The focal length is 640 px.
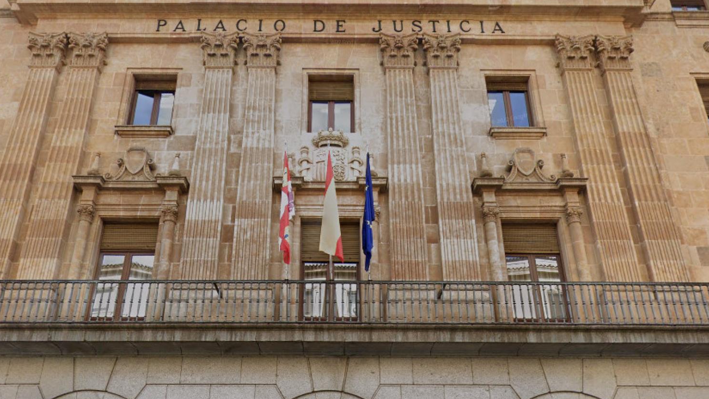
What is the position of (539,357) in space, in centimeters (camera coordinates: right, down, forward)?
(384, 329, 1327)

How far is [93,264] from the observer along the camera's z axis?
15.3 m

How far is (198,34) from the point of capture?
58.5 feet

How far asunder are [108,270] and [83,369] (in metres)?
2.95

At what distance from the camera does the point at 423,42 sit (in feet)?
58.3

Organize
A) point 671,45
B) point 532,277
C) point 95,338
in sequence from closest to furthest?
1. point 95,338
2. point 532,277
3. point 671,45

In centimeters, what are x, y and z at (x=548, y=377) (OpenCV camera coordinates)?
(397, 364, 1310)

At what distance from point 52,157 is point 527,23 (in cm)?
1340

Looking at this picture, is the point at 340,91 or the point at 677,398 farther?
the point at 340,91

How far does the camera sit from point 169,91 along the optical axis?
58.4 ft

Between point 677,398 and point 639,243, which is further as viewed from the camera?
point 639,243

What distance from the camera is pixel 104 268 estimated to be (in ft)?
50.6

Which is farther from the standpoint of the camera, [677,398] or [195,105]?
[195,105]

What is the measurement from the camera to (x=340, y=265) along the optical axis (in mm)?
15406

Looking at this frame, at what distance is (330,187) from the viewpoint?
1399 cm

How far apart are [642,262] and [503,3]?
8.04 meters

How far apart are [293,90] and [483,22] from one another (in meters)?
5.82

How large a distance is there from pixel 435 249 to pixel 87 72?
10507 millimetres

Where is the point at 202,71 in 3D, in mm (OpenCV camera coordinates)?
(-4185, -3526, 17537)

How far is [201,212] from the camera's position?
50.5 ft

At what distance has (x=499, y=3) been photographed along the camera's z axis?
711 inches

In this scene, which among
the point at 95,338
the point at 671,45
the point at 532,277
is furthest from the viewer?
the point at 671,45

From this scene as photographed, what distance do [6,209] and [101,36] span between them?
543 centimetres
